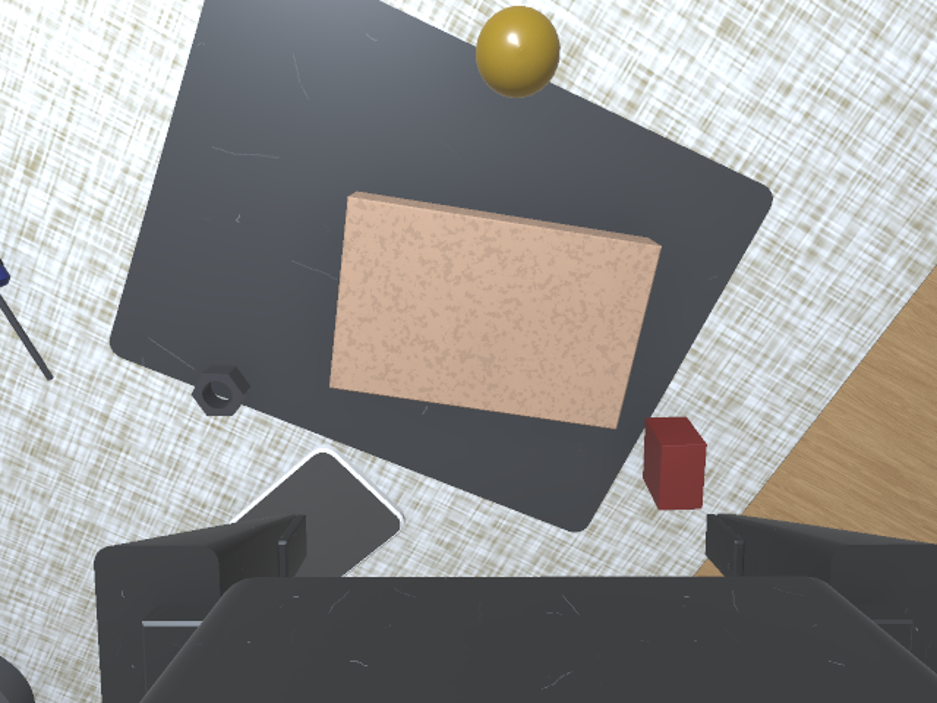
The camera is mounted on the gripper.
<question>Along the tool's up/down axis, how far is the ball from the gripper's pointing line? A rough figure will do.</question>
<answer>162 millimetres up</answer>
<question>What vertical offset, in the gripper frame, lies between the box near 489,309 and the gripper's approach axis? A rough figure will do.</question>
<answer>46 millimetres up</answer>
<question>How far is the ball beyond where the jaws currently end, along the gripper axis? A rough figure will do.</question>
<answer>approx. 153 millimetres</answer>
<question>Is the block near 674,463 less than 110 millimetres from the gripper's fingertips? Return a boolean.</question>
<answer>false</answer>
<question>On which side, left or right, of the fingers is the ball?</question>
<answer>right</answer>
<question>how far up or down should you move the gripper, in its own frame, to line up on the surface at 882,281? A rough figure will do.</question>
<answer>61 millimetres up</answer>
